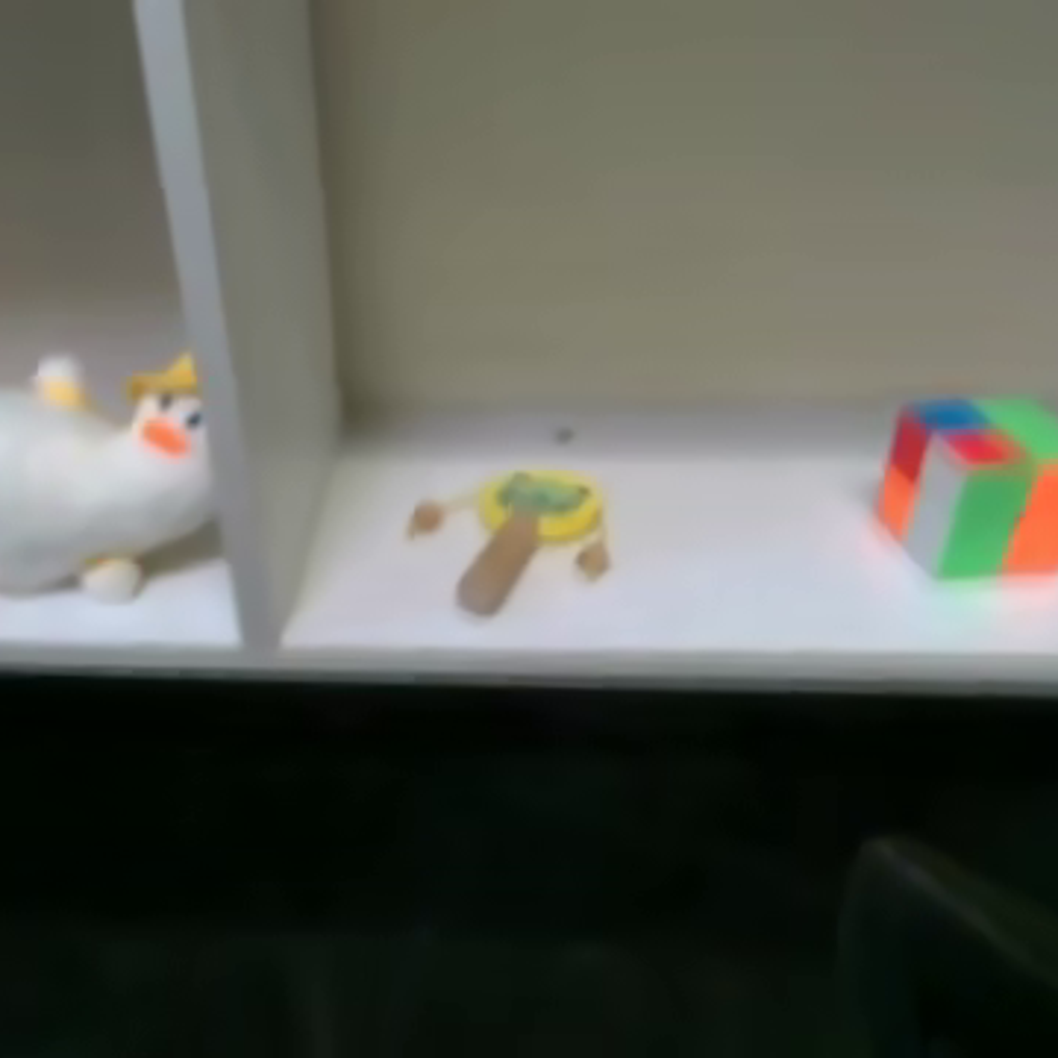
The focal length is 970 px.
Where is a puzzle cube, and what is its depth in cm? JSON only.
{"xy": [991, 468], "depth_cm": 33.2}
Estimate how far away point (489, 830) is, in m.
0.379
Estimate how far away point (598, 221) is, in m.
0.448
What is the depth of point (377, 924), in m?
0.347
